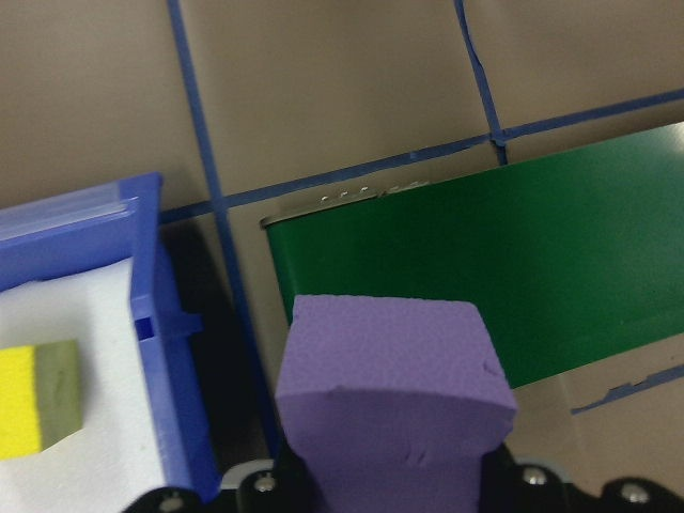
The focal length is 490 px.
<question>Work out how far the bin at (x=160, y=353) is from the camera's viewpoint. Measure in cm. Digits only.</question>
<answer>24.3</answer>
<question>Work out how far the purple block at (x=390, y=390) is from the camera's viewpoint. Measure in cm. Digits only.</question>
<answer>12.1</answer>
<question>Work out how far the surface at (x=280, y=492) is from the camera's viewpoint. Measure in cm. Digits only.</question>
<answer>10.7</answer>
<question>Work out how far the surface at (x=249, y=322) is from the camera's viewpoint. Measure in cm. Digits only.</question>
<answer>38.4</answer>
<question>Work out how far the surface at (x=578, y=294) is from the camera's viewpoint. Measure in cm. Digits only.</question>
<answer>34.1</answer>
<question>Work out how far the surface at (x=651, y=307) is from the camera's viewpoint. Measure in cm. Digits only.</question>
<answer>34.6</answer>
